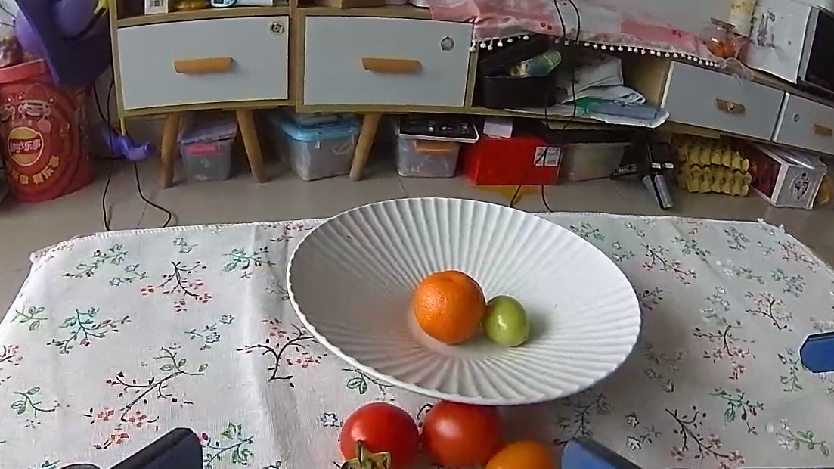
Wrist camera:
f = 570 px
The orange located at (450, 305) is the target. Which way does the floral cloth located at (134, 350) have to move in the image to reach it, right or left?
Answer:
right
Horizontal direction for moving the green fruit located at (506, 320) to the floral cloth located at (134, 350)? (left/right)
Answer:
left
Going from the white ribbed bowl located at (370, 260) to the red bucket located at (36, 128), what are the camera-frame left/right, up/down and forward/back distances?
Answer:
left by 770 millimetres, up by 371 millimetres and forward by 685 millimetres
